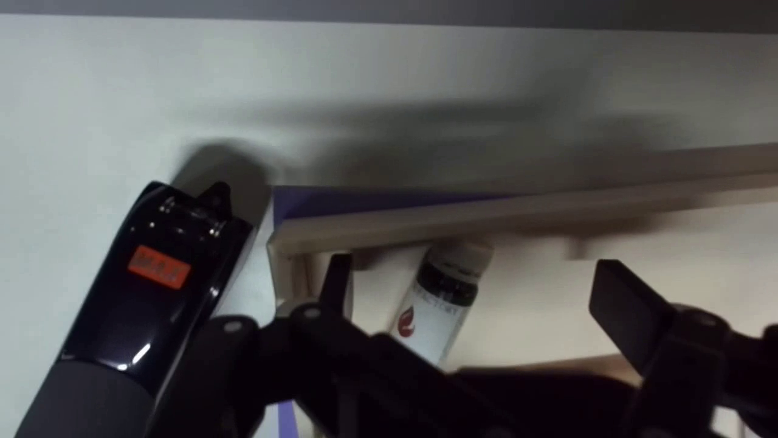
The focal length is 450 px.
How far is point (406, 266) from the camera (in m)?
0.179
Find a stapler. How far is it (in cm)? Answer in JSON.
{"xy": [152, 305], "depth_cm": 12.6}
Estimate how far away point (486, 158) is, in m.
0.174
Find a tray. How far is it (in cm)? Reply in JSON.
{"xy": [413, 226], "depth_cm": 15.7}
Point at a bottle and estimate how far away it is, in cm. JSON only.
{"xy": [431, 320], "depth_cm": 16.3}
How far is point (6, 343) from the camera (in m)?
0.178
